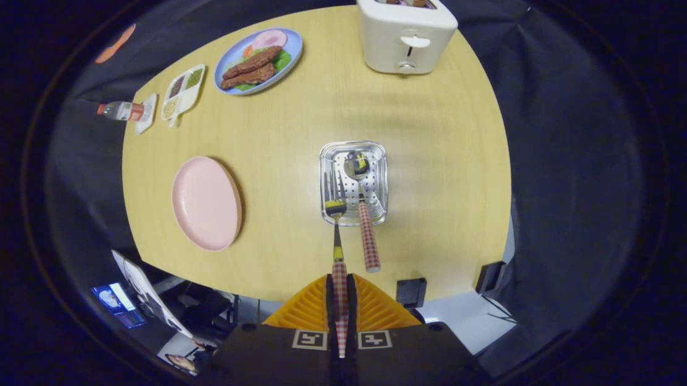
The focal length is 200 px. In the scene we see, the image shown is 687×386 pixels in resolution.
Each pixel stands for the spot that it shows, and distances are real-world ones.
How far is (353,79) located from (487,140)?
10.69 inches

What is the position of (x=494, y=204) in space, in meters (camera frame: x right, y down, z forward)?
(0.276, 0.025, 0.288)

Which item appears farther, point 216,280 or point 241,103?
point 216,280

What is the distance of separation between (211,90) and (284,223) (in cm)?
38.5

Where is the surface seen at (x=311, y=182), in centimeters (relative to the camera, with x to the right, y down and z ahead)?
(-5.2, -2.0, 32.4)

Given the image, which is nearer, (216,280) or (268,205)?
(268,205)

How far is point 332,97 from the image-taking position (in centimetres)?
30.5

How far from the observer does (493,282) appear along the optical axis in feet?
0.93

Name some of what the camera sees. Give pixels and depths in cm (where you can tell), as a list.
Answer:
- smooth pink plate [206,203]: 34.4 cm
- fork [337,237]
- spoon [364,219]
- shiny wire cutlery holder [353,181]

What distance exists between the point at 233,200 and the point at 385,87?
0.36m

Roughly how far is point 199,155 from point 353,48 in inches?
15.86

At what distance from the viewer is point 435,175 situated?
0.30 m

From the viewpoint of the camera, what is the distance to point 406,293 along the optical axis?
0.31 m

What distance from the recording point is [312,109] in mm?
311

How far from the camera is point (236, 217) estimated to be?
31.7cm

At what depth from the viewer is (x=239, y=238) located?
351 mm

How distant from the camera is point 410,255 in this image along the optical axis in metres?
0.31
